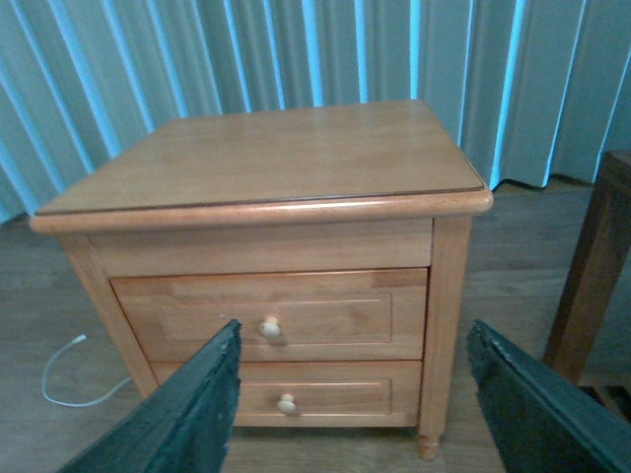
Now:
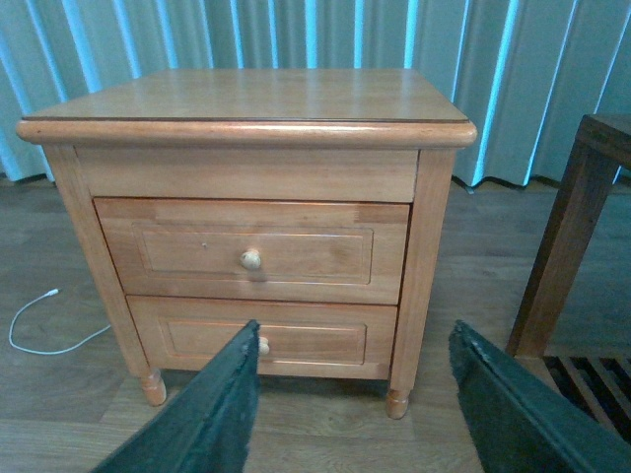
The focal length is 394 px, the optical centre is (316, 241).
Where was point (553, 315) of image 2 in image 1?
[585, 348]
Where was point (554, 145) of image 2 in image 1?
[572, 144]
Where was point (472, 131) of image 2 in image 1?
[488, 197]
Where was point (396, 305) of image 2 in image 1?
[420, 360]
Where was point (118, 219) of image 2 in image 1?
[136, 297]
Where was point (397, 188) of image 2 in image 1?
[413, 254]
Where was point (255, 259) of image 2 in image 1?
[274, 329]
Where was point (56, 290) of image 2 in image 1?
[84, 335]
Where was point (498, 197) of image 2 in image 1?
[517, 202]
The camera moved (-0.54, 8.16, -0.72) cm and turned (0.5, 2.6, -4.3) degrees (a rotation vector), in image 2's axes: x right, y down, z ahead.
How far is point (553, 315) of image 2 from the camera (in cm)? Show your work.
Match in image 1: (585, 348)
Lens distortion: small
Without the rotation = (585, 348) rotated by (-0.5, -2.6, 4.3) degrees = (552, 367)
Parallax in y = 367 - 315 = 52 px
Pixels from centre = 367 - 241 = 126 px
Depth = (focal length × move down - pixels from centre × move ahead) / parallax = (394 × 8.16 - 126 × (-0.72)) / 52 = (3215.04 - (-90.72)) / 52 = 3305.76 / 52 = 63.6 cm
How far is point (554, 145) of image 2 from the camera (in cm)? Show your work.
Match in image 1: (572, 144)
Lens distortion: small
Without the rotation = (572, 144) rotated by (-0.5, -2.6, 4.3) degrees = (553, 169)
Parallax in y = 169 - 145 = 24 px
Pixels from centre = 169 - 241 = -72 px
Depth = (focal length × move down - pixels from centre × move ahead) / parallax = (394 × 8.16 - (-72) × (-0.72)) / 24 = (3215.04 - 51.84) / 24 = 3163.2 / 24 = 131.8 cm
